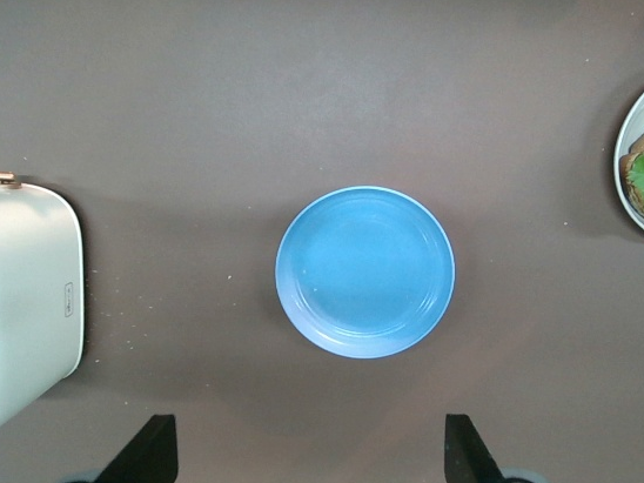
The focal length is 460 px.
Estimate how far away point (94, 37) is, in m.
0.47
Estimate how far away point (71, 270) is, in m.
0.49
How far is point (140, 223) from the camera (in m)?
0.52
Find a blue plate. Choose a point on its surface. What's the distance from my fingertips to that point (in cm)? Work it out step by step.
Where the fingertips would meet: at (312, 423), depth ≈ 16.4 cm
Blue plate: at (364, 269), depth ≈ 52.1 cm
Ahead = object depth - fingertip depth = 52.1 - 16.4 = 35.7 cm
Right of the fingertips ≈ 3.7 cm
Down from the fingertips ≈ -4.2 cm
Straight-line distance = √(ahead² + right² + down²) = √(35.7² + 3.7² + (-4.2)²) = 36.1 cm
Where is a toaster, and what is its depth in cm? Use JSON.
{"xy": [22, 252], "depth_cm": 41.4}
